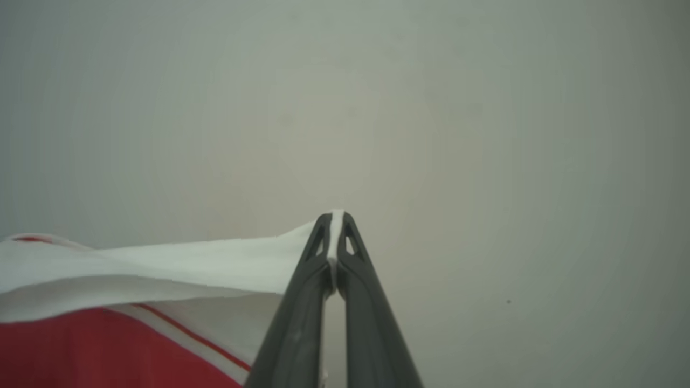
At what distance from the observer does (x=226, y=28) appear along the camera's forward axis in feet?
1.294

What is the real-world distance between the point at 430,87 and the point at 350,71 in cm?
12.0

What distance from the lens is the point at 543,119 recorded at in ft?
1.188

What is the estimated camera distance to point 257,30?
392 mm

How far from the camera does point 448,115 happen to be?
1.249 feet

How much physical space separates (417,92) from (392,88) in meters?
0.037

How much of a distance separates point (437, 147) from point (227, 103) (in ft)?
1.073

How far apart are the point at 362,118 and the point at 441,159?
131mm

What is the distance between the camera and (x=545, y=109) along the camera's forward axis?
0.361 metres

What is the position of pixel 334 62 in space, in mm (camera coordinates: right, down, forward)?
(-17, -230, 388)

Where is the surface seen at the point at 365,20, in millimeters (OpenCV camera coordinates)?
(28, -290, 382)

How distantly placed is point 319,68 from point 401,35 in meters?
0.129

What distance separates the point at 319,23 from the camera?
0.387 meters

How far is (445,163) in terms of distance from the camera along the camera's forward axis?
387 millimetres

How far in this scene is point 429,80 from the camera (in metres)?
0.379

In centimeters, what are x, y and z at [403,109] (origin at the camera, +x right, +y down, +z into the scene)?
(8.4, -15.7, 38.5)

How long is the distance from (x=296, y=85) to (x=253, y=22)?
0.390 ft

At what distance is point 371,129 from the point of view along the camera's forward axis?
1.287 ft
